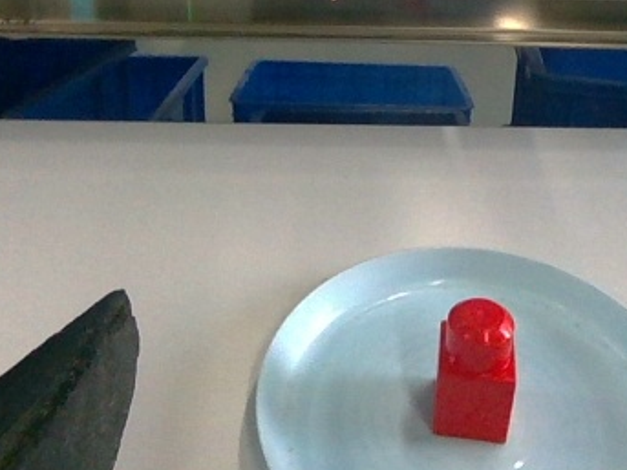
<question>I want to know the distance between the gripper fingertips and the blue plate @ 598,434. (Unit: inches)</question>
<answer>9.6 inches</answer>
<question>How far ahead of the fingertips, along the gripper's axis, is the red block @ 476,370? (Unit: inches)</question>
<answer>5.2 inches</answer>
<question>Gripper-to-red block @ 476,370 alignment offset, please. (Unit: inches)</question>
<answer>Right: 1.2 inches, down: 5.9 inches</answer>
